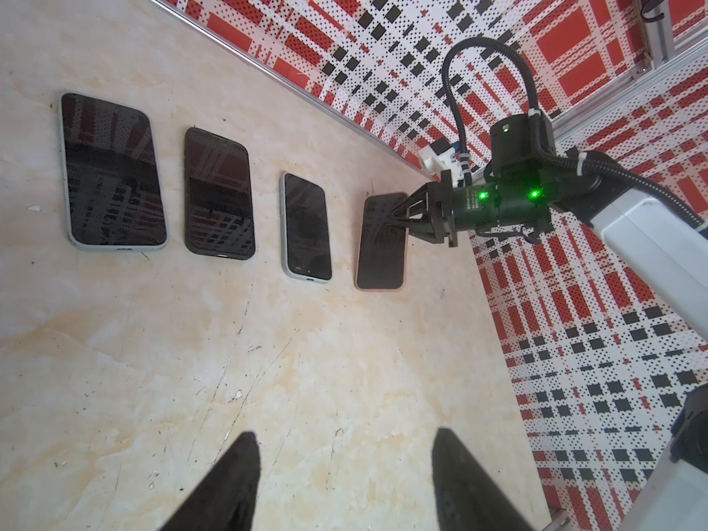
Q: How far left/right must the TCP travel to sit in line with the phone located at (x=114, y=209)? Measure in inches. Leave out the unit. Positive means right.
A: -8.1
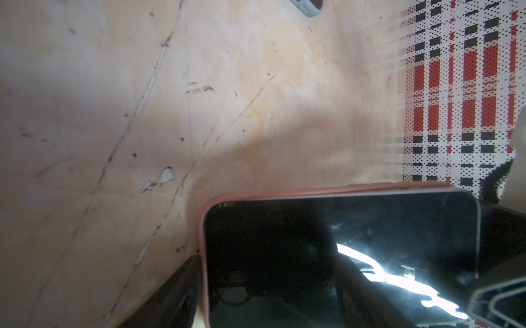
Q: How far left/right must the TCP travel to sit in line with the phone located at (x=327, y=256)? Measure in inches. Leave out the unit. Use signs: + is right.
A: +1.3
